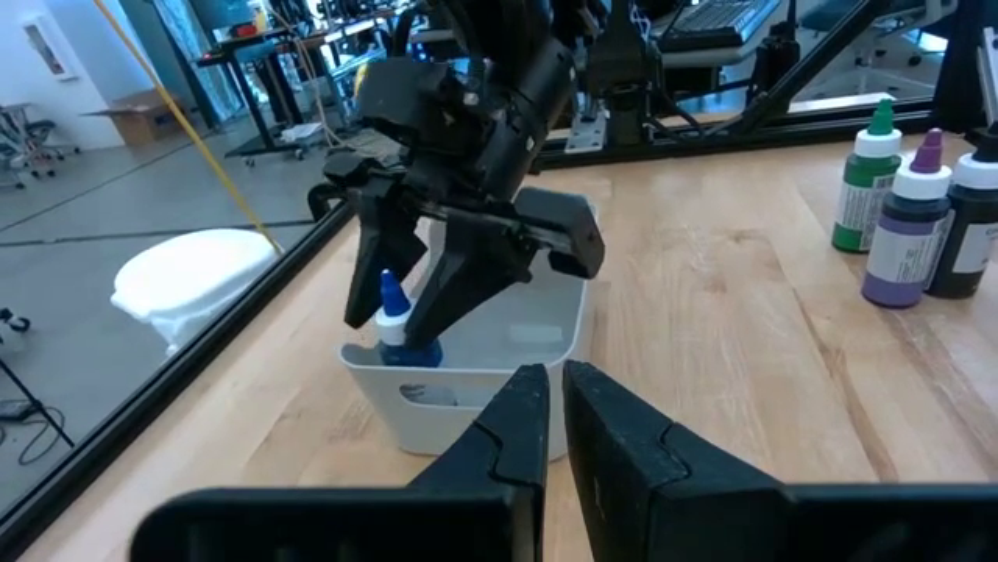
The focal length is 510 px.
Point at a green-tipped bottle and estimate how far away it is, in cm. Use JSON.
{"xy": [875, 161], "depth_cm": 37.3}
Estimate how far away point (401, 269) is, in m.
0.31
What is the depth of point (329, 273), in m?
0.58
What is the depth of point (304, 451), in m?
0.35
